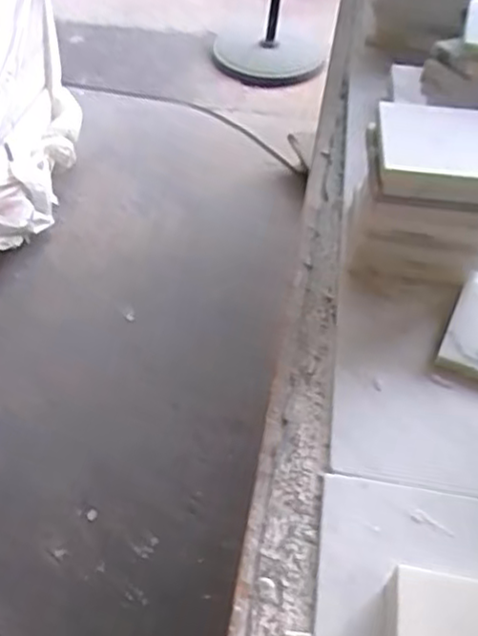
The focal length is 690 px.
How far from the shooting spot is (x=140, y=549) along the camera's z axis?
4.176 ft

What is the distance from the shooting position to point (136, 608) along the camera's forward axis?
1.186m

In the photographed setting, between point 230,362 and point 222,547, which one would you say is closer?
point 222,547

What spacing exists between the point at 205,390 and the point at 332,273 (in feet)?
3.306

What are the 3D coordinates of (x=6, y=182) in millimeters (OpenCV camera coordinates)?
(-628, -358, 1861)

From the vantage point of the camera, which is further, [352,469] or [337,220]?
[337,220]

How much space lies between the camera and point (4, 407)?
1473mm

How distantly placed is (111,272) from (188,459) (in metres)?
0.617

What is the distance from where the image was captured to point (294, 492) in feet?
1.460

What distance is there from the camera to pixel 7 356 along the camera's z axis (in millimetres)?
1633

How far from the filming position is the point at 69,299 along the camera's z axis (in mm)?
1770

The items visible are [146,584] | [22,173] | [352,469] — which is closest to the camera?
[352,469]

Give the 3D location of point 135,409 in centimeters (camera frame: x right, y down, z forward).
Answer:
(-23.7, 21.2, 155.7)

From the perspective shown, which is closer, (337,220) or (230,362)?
(337,220)

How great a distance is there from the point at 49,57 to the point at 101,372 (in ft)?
3.198

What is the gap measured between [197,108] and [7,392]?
1214mm

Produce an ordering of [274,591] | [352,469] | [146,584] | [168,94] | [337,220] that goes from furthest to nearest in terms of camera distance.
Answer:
[168,94] → [146,584] → [337,220] → [352,469] → [274,591]

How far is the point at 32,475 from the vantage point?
1.377 m

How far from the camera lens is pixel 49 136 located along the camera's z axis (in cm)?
200.5

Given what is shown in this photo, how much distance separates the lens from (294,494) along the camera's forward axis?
17.47 inches

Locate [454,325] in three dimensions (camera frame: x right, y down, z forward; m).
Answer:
(0.158, 0.009, 0.545)

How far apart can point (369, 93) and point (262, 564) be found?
0.645m

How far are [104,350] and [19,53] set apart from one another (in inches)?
31.56
